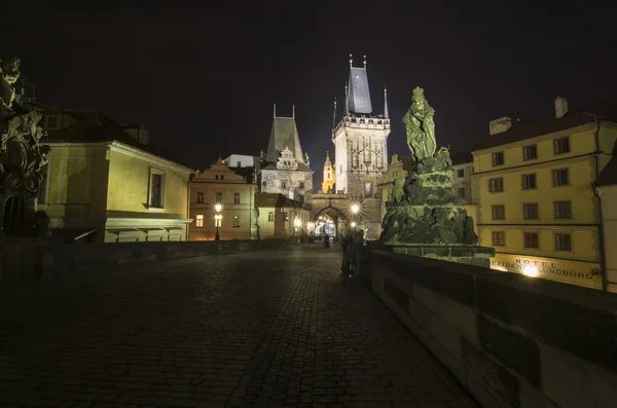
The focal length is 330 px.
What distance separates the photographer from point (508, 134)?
32844mm

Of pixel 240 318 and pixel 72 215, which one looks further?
pixel 72 215

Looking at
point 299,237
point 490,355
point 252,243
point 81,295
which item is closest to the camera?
point 490,355

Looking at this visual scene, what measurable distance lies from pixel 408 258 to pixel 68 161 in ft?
78.2

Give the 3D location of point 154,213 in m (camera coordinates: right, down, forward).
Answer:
(-11.98, 0.72, 26.03)

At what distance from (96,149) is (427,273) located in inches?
919

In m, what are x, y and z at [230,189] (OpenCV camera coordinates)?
(-9.97, -1.85, 42.91)

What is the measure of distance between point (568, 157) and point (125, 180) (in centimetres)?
3303

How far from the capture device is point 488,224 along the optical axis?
1302 inches

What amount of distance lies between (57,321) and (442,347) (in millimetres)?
6589

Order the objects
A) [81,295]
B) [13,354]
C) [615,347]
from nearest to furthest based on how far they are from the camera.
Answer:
1. [615,347]
2. [13,354]
3. [81,295]

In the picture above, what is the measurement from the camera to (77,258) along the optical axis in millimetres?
12594

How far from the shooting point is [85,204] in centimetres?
2125

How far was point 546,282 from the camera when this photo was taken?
106 inches

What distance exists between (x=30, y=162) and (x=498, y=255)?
1381 inches

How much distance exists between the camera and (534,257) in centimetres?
2853

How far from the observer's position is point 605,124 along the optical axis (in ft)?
79.9

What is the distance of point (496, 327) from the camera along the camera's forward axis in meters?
3.00

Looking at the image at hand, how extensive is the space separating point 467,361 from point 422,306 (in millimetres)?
1557

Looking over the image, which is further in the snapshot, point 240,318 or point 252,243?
point 252,243

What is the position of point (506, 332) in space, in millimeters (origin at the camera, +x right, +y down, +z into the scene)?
(1676, 1088, 2828)

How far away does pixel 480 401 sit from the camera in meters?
3.31
